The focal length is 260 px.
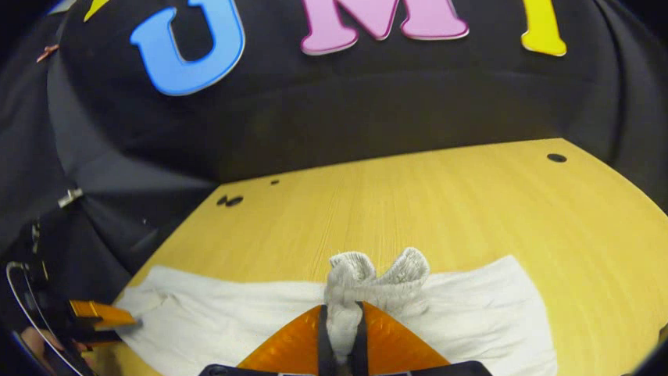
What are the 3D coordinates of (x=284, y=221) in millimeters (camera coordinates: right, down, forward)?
(-102, 79, 508)

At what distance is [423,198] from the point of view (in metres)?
0.449

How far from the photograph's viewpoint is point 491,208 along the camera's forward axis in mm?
368

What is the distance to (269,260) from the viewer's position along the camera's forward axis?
1.331ft

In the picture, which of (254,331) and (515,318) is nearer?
(515,318)

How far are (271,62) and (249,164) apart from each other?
1.097ft

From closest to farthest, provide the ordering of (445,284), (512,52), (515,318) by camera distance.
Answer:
(515,318) < (445,284) < (512,52)

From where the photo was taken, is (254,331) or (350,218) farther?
(350,218)

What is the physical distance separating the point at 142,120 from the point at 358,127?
637mm

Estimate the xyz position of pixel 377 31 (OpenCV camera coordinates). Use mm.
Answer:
(93, -383, 434)

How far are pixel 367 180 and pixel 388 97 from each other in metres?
0.232

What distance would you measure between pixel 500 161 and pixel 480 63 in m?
0.272

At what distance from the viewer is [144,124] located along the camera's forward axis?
22.49 inches

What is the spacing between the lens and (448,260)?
0.989 ft

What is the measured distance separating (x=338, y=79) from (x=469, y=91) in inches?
12.71

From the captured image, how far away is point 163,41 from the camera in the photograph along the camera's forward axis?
15.59 inches

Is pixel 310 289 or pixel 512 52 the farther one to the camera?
pixel 512 52

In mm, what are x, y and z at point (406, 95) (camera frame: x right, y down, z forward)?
(171, -249, 540)

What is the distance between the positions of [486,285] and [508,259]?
55 mm

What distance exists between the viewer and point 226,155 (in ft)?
2.201

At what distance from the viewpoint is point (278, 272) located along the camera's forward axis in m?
0.372

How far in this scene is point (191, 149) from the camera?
65.1 centimetres

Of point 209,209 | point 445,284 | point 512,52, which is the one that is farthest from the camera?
point 209,209
